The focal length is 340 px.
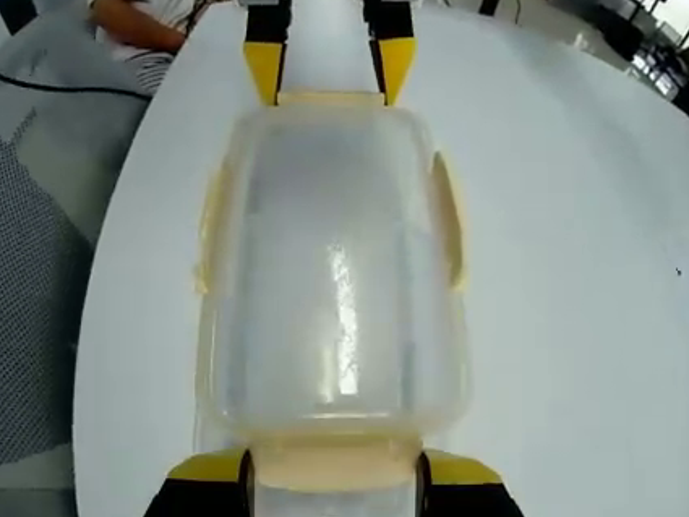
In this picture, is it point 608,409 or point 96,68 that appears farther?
point 96,68

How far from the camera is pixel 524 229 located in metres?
0.256

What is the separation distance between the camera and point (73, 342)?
0.665 ft

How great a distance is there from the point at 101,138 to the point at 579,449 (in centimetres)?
47.6

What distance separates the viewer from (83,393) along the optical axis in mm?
172

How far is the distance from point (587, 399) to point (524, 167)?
212 mm

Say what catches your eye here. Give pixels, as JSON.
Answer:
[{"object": "side latches", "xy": [449, 224]}]

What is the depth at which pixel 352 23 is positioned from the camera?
390 mm

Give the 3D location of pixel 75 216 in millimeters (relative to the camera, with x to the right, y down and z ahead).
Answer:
(-223, -44, 221)

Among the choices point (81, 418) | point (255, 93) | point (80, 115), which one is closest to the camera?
point (81, 418)

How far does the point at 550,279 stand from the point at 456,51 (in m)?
0.325

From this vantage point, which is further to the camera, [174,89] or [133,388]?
[174,89]

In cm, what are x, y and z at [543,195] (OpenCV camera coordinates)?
(18.4, -6.3, 27.6)

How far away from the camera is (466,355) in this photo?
20.3 centimetres

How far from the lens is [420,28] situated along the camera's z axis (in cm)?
40.3

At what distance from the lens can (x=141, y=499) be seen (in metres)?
0.147

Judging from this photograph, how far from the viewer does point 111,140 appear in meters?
0.258

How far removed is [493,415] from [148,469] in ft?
0.736
